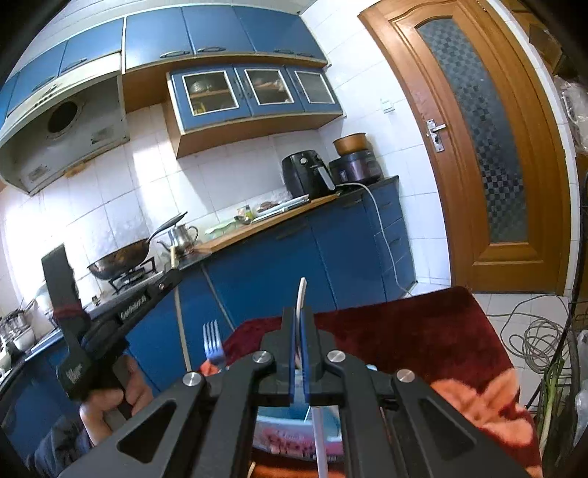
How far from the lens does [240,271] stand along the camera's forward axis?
30.79 inches

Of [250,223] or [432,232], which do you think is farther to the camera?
[432,232]

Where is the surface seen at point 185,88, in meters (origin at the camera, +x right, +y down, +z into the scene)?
(-0.530, -0.812, 0.777)

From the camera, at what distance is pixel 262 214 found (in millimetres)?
1056

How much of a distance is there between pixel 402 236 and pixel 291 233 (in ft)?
2.806

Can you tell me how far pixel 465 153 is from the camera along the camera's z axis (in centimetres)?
82.1

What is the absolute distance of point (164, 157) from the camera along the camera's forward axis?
103.1cm

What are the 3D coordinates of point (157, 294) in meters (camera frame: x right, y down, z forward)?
(-0.124, 0.035, 0.174)

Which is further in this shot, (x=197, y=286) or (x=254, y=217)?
(x=254, y=217)

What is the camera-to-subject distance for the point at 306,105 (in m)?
1.159

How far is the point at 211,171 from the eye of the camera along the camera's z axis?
1185mm

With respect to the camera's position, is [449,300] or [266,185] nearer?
[449,300]

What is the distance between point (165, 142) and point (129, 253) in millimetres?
729

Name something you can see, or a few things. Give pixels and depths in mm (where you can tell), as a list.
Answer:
- thin white utensil [301, 294]
- fork [213, 343]: 258 mm
- holder [294, 433]: 161 mm
- dark red cloth [422, 331]: 323 mm

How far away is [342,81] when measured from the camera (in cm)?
120.7

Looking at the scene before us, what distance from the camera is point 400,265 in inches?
53.62

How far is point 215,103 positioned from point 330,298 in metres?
1.107

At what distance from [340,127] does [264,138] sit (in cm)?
56.5
